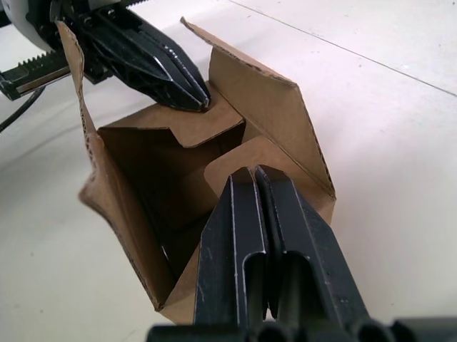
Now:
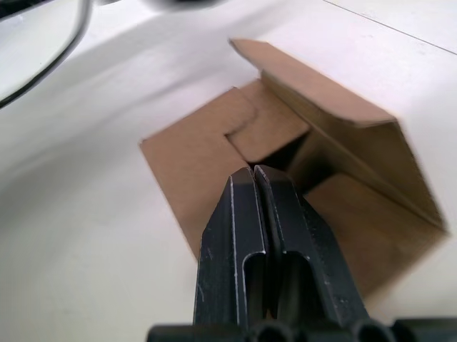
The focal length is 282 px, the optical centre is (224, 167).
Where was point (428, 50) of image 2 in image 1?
[371, 61]
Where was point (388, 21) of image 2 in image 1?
[339, 37]
